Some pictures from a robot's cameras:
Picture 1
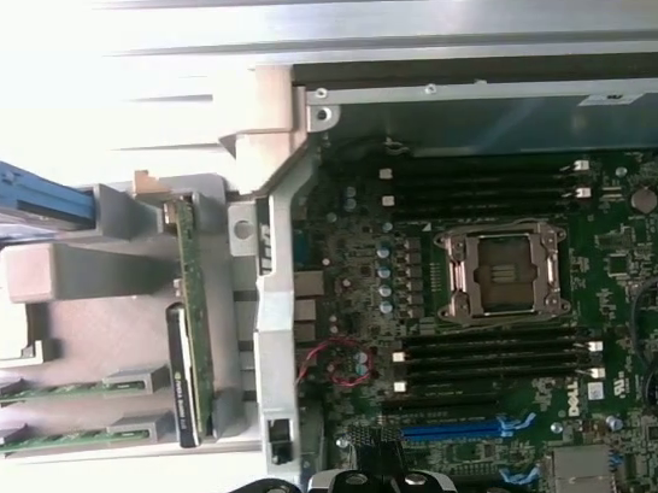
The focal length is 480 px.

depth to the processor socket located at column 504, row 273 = 36 cm
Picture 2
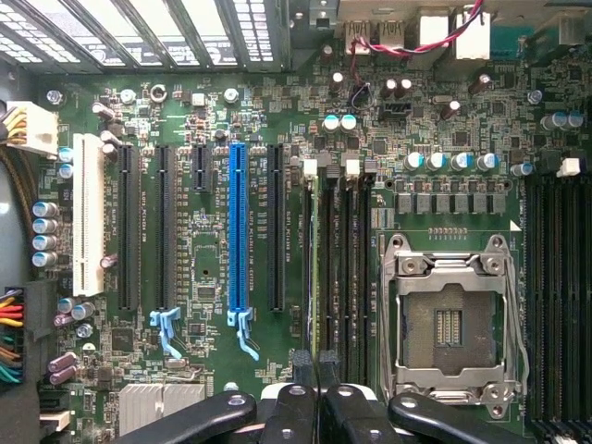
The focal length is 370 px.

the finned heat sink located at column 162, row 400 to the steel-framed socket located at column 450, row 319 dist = 17 cm
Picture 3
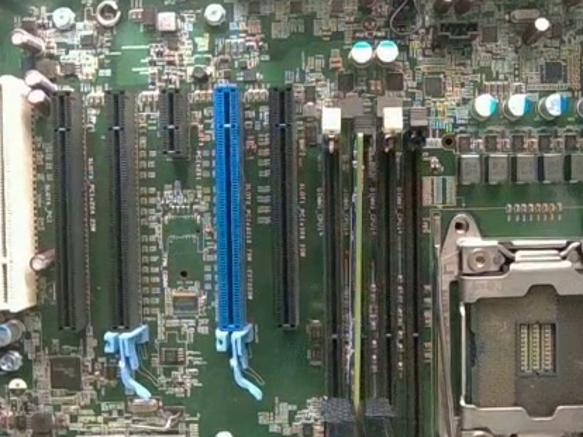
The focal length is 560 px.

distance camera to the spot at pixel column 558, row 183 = 21 cm
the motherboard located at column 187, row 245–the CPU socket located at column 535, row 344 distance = 14 cm
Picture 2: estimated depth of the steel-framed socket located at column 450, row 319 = 20 cm
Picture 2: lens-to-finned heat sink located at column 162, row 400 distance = 20 cm
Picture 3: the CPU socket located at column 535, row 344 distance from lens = 21 cm
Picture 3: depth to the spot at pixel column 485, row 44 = 21 cm
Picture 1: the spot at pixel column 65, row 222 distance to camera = 32 cm
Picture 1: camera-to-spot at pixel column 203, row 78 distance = 39 cm
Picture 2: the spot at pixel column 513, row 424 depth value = 21 cm
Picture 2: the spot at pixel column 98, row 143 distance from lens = 20 cm
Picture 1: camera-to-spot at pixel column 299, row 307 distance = 33 cm
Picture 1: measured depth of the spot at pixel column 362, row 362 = 35 cm
